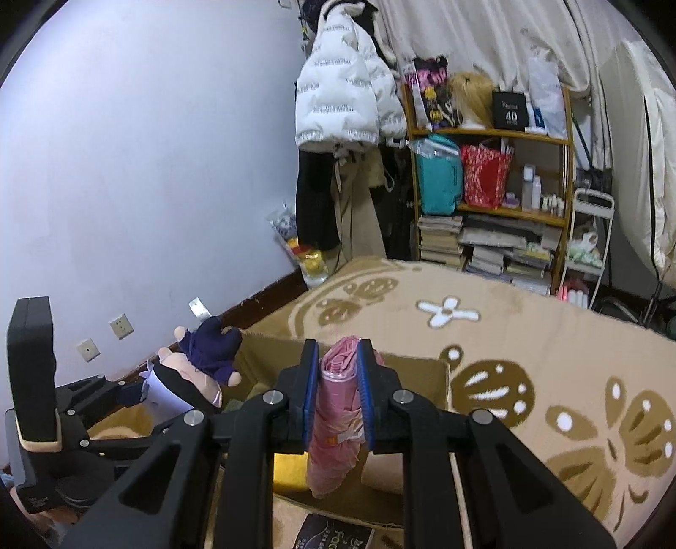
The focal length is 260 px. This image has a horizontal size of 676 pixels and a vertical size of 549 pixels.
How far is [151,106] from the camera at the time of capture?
660 mm

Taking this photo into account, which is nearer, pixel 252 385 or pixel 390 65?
pixel 252 385

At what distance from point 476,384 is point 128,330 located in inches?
47.04

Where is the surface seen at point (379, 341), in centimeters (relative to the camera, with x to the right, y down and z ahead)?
(6.5, 9.2, 38.6)

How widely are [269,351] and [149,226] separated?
914mm

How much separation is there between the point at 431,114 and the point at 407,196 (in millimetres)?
418

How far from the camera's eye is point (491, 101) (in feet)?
2.304

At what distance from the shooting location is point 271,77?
0.986 meters

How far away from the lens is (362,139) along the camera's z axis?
785mm

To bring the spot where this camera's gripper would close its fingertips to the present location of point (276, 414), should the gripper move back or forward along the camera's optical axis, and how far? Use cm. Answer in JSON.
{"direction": "back", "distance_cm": 6.1}

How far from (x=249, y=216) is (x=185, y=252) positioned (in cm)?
34.4

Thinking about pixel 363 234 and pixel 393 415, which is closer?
pixel 393 415

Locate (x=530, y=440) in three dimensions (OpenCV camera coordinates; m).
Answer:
(0.219, 0.181, 0.190)

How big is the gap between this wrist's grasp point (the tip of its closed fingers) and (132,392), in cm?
17.8

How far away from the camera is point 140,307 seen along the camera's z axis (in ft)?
2.825

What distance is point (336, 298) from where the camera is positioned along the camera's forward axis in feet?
1.748

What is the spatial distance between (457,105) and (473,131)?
161 millimetres

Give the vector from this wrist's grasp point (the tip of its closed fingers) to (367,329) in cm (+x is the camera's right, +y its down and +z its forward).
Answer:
(4.9, 4.3, 28.5)

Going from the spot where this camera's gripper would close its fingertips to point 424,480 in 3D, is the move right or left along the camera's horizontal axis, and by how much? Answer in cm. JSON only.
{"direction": "right", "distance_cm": 1.8}

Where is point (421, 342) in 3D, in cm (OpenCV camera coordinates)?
(12.5, 9.2, 36.3)

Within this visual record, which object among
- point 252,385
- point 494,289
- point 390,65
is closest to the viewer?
point 252,385

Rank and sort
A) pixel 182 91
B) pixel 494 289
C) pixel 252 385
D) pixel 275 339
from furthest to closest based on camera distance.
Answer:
pixel 182 91
pixel 494 289
pixel 252 385
pixel 275 339

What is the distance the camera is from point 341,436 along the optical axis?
108mm

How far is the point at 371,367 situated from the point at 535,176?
115.1 cm

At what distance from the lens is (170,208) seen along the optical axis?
873 millimetres

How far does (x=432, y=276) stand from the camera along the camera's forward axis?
1.755ft

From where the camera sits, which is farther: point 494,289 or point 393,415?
point 494,289
